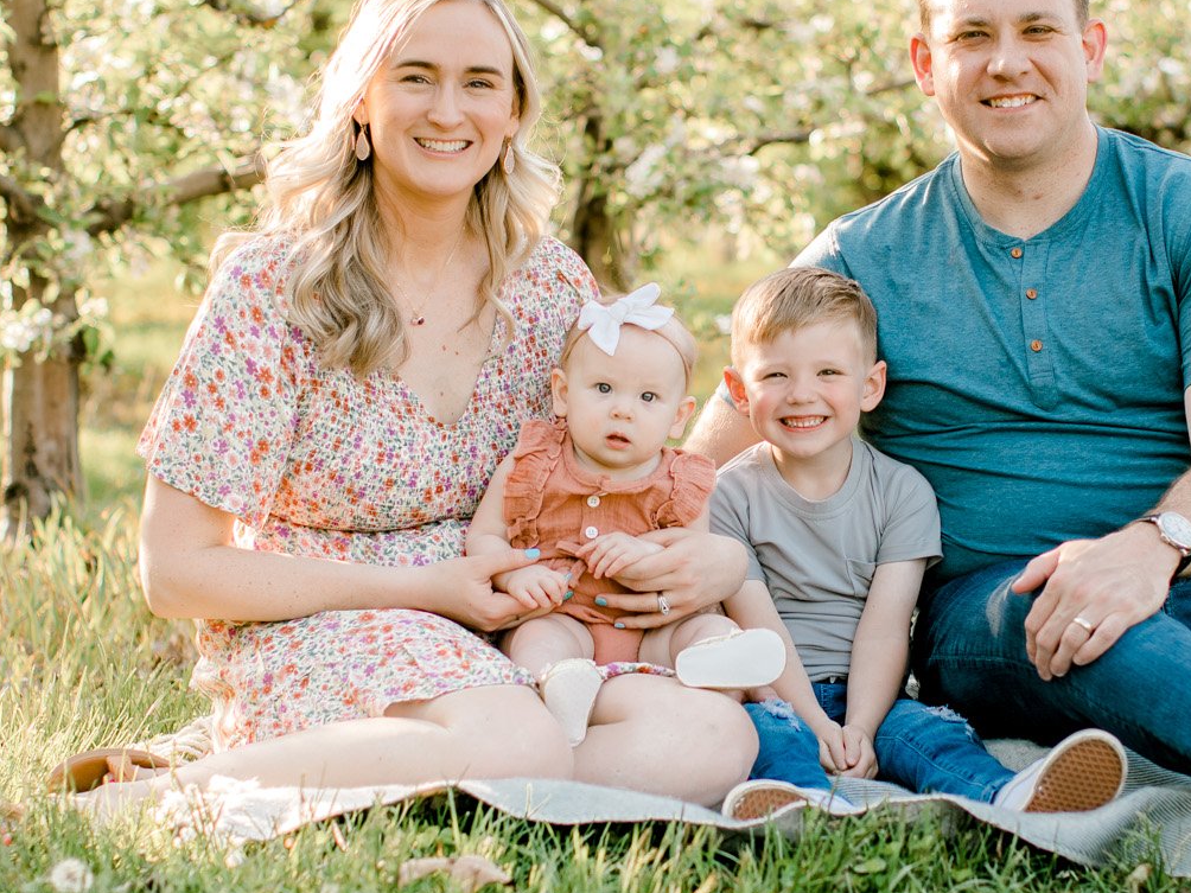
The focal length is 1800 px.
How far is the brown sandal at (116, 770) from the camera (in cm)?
329.1
